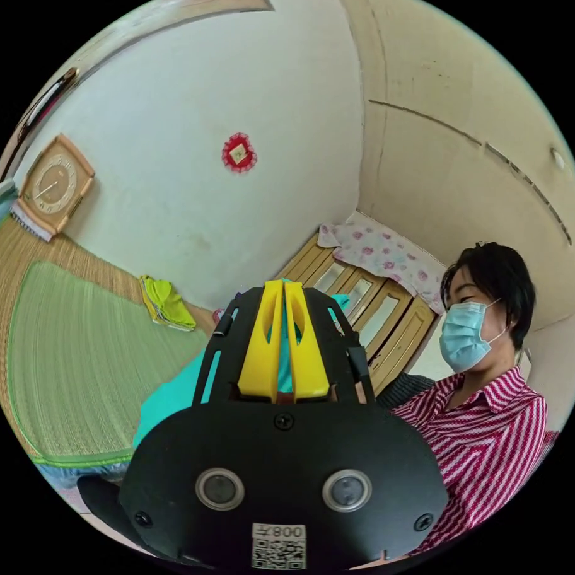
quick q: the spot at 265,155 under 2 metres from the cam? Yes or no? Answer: yes
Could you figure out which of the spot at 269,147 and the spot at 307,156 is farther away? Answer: the spot at 307,156
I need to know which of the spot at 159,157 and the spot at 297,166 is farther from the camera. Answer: the spot at 297,166
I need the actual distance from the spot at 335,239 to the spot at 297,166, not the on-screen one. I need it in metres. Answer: approximately 0.95 metres
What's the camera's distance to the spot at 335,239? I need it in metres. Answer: approximately 1.97 metres
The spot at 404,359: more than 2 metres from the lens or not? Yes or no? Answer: no
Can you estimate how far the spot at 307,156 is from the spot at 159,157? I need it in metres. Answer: approximately 1.17 metres
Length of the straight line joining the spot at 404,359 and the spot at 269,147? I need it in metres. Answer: approximately 2.07 metres
